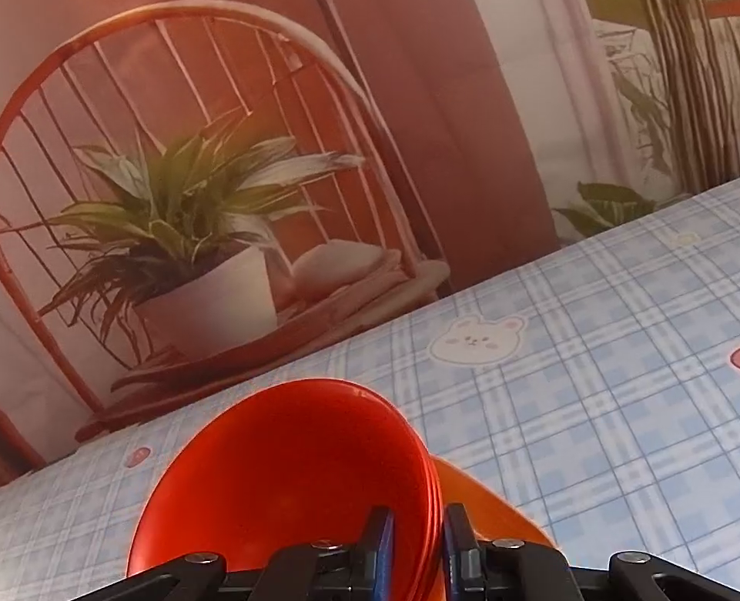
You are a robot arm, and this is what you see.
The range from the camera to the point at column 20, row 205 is 48.1 cm.
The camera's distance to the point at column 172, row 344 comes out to 57.0 cm.
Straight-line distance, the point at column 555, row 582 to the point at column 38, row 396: 67.2 cm.
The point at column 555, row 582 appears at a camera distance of 7.6 cm.
